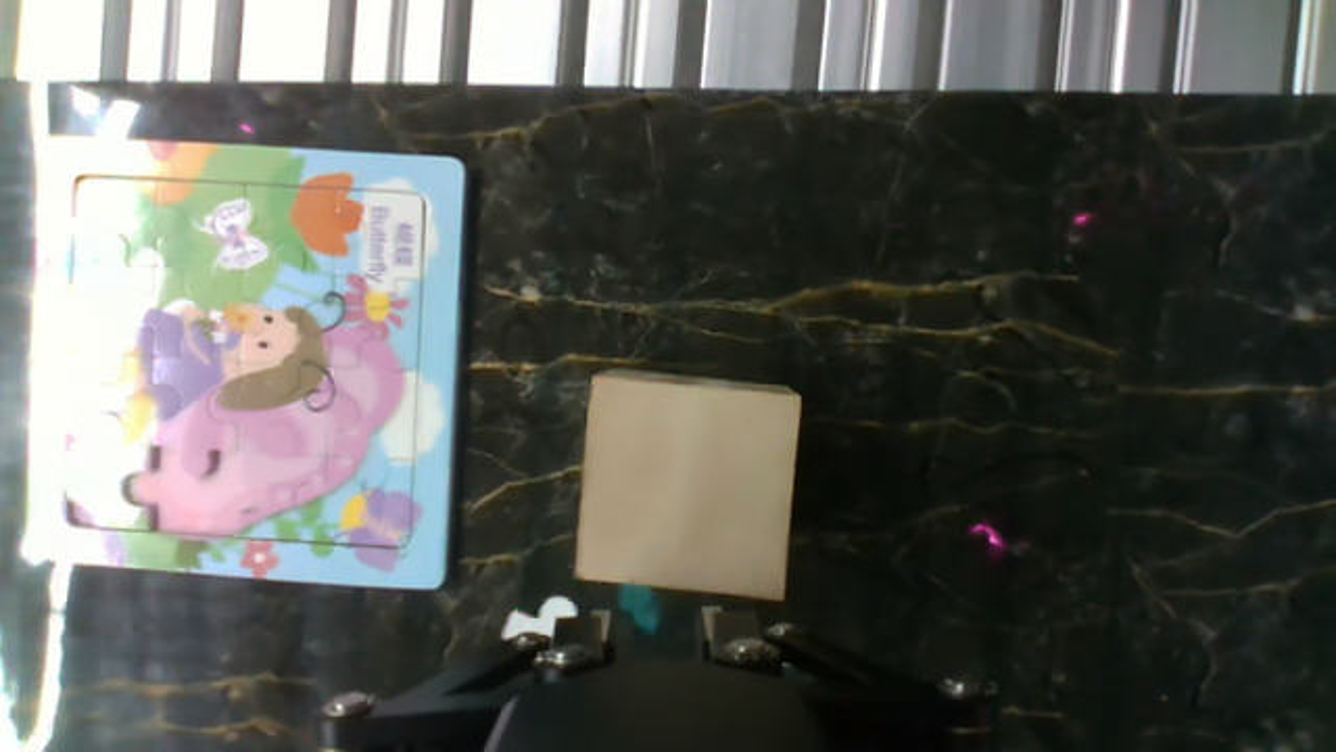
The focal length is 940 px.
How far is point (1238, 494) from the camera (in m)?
0.32
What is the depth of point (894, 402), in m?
0.32
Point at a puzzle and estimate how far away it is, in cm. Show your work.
Position in the image: (247, 285)
Edges: (233, 575), (257, 147)
Size in the image = sqrt((257 - 233)^2 + (575 - 147)^2) = 429 px
Real size: about 14.8 cm
Distance from the camera = focal length * real size / size in the image = 940 * 14.8 / 429 = 32.4 cm
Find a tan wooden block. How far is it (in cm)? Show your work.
Position in the image: (689, 437)
Edges: (677, 587), (698, 379)
Size in the image = sqrt((698 - 677)^2 + (587 - 379)^2) = 209 px
Real size: about 5.9 cm
Distance from the camera = focal length * real size / size in the image = 940 * 5.9 / 209 = 26.5 cm
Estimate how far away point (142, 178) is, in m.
0.33
